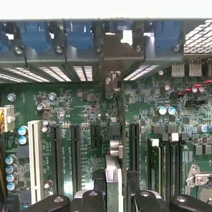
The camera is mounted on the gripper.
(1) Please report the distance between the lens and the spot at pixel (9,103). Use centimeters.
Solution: About 21.1 cm from the camera.
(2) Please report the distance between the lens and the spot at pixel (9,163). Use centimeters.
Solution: About 20.5 cm from the camera.
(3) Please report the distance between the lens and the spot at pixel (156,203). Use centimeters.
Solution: About 9.4 cm from the camera.
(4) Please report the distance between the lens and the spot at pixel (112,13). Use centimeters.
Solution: About 6.7 cm from the camera.
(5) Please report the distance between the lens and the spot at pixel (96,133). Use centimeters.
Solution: About 20.9 cm from the camera.
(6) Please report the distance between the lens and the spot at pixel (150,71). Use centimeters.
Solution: About 15.2 cm from the camera.
